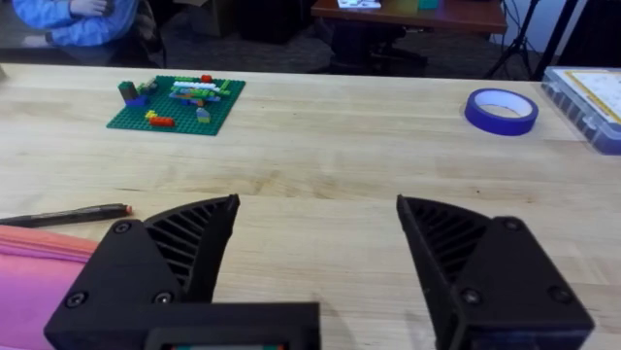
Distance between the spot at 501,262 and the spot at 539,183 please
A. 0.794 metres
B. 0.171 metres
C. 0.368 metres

C.

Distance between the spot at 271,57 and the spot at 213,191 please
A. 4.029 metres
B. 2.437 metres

B.

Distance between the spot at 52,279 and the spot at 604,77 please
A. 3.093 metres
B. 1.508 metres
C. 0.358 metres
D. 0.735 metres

D.

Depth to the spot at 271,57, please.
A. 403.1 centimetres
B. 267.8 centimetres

B.

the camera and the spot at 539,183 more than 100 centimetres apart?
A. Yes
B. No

B.

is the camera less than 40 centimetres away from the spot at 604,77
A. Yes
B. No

B.

